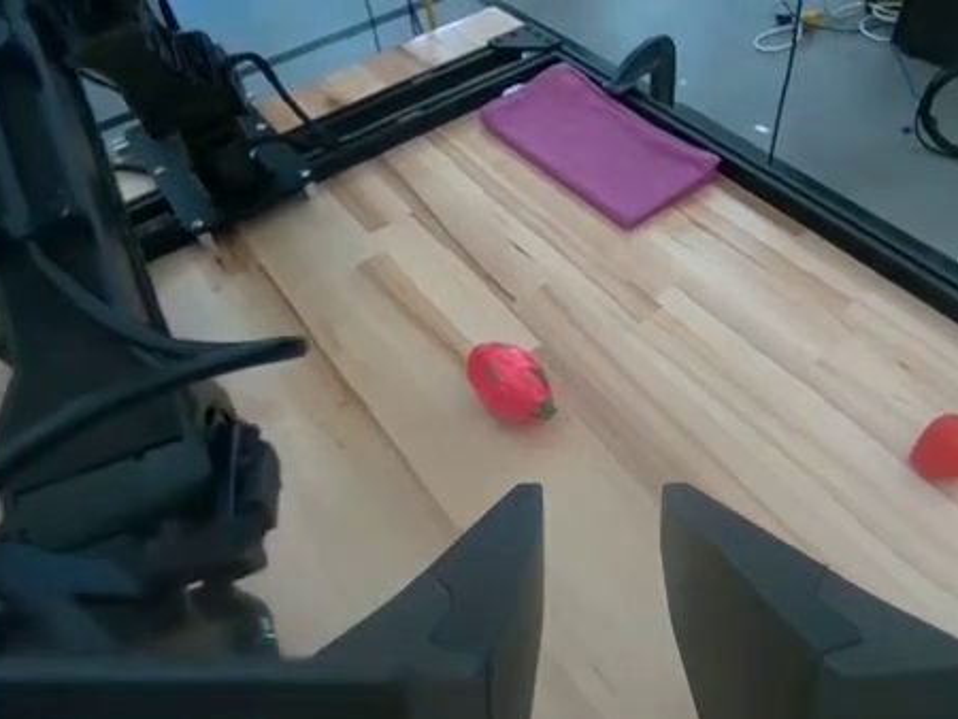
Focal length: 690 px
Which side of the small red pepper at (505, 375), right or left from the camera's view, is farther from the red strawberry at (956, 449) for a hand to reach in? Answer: left
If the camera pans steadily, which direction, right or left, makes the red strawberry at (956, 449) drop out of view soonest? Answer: left
